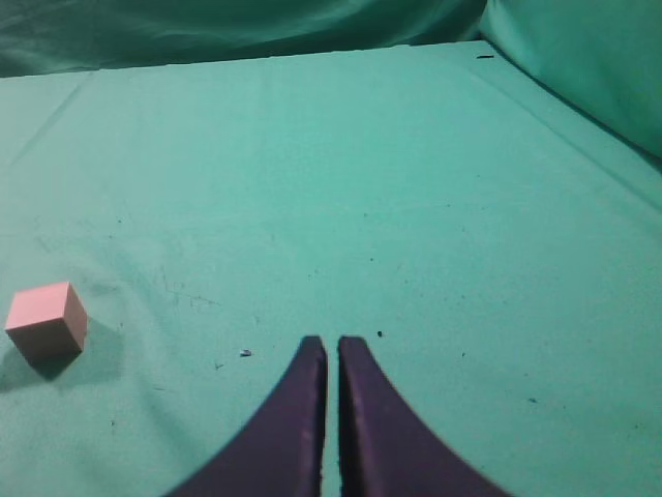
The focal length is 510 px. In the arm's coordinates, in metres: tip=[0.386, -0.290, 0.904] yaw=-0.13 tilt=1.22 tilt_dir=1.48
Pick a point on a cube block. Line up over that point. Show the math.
Cube block: at (48, 322)
Where the gripper would land: below the picture
Gap right in the picture: about -0.147 m
Gap up in the picture: about 0.083 m
Picture right, in the arm's axes = (cos(yaw), sin(yaw)) = (cos(-0.13), sin(-0.13)) = (0.992, -0.130)
Picture up, in the arm's axes = (-sin(yaw), cos(yaw)) = (0.130, 0.992)
Move = gap right * picture right + gap up * picture up = -0.147 * (0.992, -0.130) + 0.083 * (0.130, 0.992) = (-0.135, 0.101) m
Target = tip + move = (0.386, -0.290) + (-0.135, 0.101) = (0.251, -0.189) m
Length of the move = sqrt((-0.135)^2 + 0.101^2) = 0.169 m
Already lined up (within 0.02 m)? 0.169 >= 0.02, so no
